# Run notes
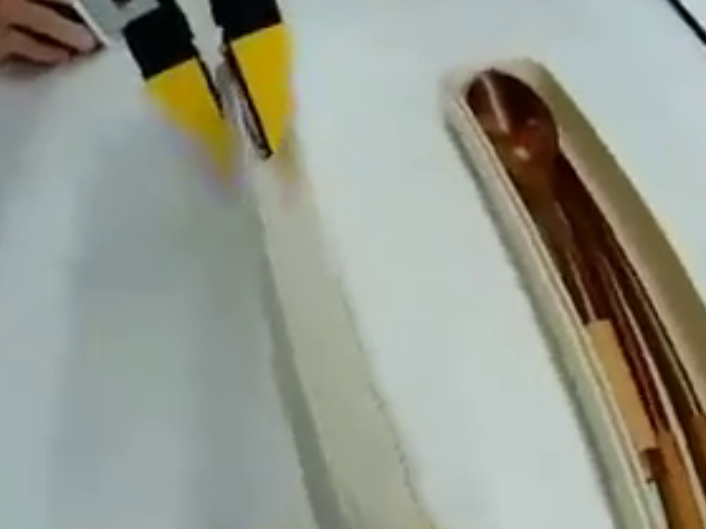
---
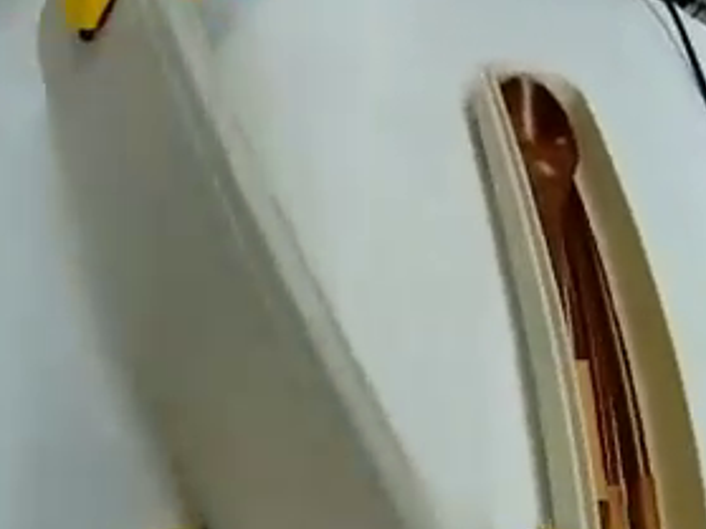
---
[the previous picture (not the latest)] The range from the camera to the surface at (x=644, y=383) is 0.151m.
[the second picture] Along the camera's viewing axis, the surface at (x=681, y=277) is 0.215m out.
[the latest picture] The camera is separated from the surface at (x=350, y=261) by 0.172m.
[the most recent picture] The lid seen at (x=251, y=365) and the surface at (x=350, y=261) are 0.080m apart.
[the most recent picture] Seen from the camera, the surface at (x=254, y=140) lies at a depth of 0.190m.
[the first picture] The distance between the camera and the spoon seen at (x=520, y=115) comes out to 0.216m.
